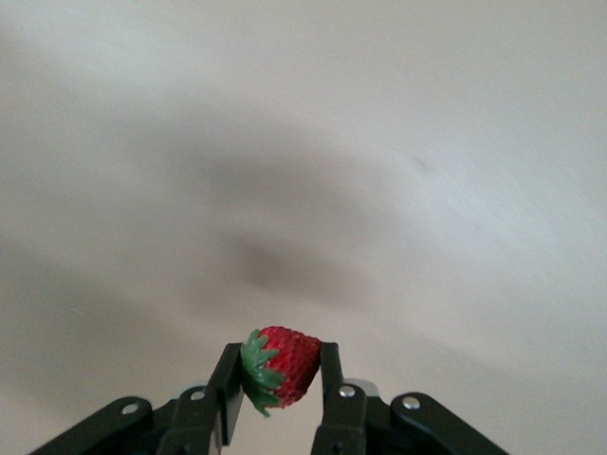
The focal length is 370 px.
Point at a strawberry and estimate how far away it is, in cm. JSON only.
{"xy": [281, 357], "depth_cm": 13.6}
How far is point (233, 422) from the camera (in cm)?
13.6
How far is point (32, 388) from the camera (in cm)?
29.7
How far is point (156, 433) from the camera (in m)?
0.11
